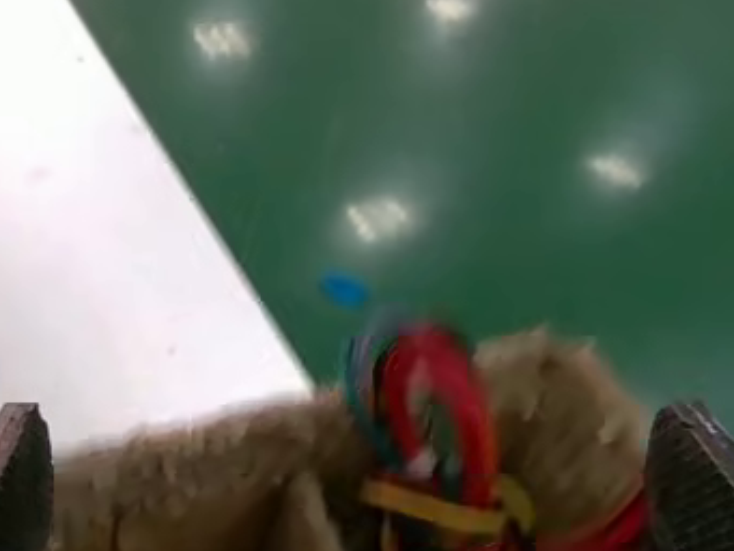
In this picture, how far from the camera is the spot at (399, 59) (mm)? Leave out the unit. 2351
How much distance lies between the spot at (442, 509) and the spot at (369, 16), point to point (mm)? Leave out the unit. 2330
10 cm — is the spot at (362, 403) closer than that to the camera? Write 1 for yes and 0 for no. 0
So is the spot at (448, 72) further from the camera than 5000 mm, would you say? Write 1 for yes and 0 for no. 0
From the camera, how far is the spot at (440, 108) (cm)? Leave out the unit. 224.3
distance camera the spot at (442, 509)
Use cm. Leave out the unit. 24.3
